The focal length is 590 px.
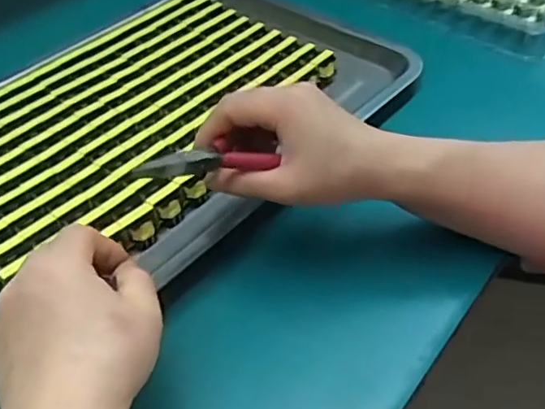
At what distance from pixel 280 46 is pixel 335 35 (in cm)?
6.2

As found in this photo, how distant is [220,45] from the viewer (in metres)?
0.536

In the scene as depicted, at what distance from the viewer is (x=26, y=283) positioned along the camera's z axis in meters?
0.257

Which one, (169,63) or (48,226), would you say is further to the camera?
(169,63)

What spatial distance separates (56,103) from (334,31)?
10.29 inches

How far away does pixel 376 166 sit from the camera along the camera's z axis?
33.3 centimetres

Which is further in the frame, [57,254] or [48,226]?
[48,226]

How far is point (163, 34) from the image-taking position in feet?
1.814

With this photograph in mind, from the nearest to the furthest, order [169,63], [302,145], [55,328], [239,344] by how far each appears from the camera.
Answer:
1. [55,328]
2. [302,145]
3. [239,344]
4. [169,63]

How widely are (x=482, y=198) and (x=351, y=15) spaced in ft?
1.135

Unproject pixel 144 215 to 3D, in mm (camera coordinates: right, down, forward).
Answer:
(-86, 7, 394)

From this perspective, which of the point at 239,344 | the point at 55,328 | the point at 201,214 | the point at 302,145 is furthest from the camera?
the point at 201,214

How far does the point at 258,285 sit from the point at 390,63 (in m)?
0.247

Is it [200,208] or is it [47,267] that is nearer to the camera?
[47,267]

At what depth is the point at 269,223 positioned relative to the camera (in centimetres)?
40.2

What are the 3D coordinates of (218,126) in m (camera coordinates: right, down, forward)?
(-0.032, -0.047, 0.347)

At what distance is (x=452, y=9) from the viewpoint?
1.876 ft

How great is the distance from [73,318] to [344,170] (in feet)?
0.533

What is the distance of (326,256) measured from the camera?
397 millimetres

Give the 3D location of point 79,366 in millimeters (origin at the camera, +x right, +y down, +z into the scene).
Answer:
(-77, 64, 240)

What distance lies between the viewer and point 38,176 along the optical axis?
42.8 centimetres

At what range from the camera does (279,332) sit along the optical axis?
37.5 centimetres

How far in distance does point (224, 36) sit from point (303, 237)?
0.240 metres
